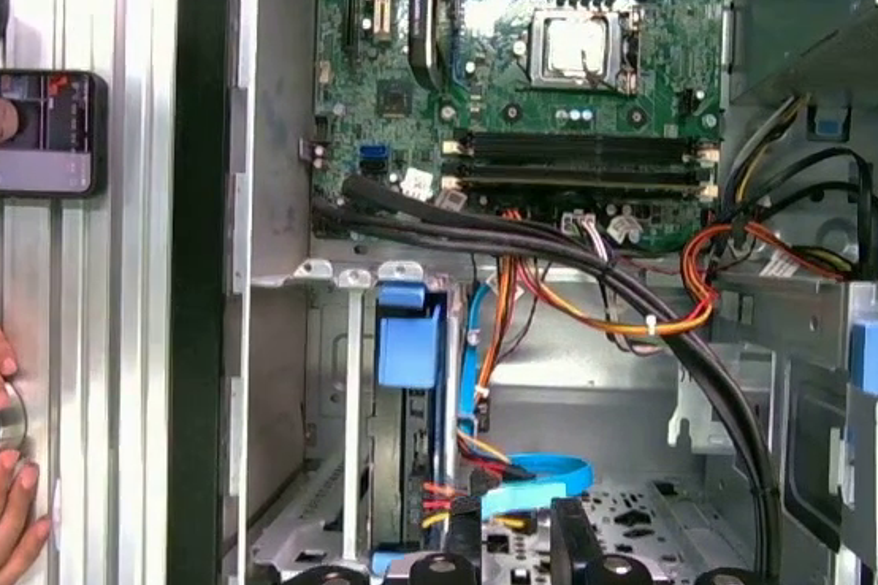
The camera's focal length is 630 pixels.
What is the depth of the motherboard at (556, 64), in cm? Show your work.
Physical size ~ 24.4 cm
Edges: (318, 56), (721, 71)
Size in the image = sqrt((721 - 318)**2 + (71 - 56)**2) = 403 px
Distance from the camera = focal length * physical size / size in the image = 630 * 24.4 / 403 = 38.1 cm
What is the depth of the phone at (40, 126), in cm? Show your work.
Physical size ~ 7.7 cm
Edges: (40, 72), (40, 195)
Size in the image = 195 - 72 = 123 px
Distance from the camera = focal length * physical size / size in the image = 630 * 7.7 / 123 = 39.4 cm
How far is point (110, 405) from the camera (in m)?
0.406
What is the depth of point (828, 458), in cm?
24.0
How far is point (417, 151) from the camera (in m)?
0.380
